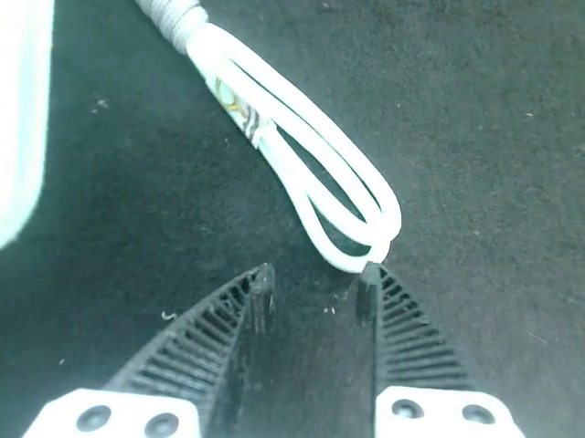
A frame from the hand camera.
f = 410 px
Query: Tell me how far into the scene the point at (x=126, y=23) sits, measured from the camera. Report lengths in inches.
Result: 6.0 in.
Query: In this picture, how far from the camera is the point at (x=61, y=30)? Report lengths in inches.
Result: 5.9 in.
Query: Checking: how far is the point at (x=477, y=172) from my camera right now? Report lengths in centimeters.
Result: 15.7 cm.
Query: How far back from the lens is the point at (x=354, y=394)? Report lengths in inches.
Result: 5.6 in.
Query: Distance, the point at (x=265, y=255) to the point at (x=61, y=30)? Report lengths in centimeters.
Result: 11.1 cm.
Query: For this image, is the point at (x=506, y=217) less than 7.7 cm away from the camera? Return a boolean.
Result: False
